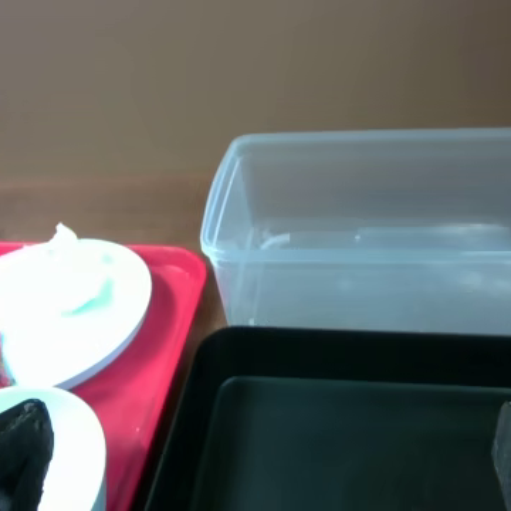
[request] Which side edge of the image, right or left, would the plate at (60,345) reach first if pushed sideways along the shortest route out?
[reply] Left
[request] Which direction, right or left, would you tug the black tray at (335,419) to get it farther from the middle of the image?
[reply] Right
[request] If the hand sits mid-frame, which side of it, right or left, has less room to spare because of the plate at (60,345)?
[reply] Left
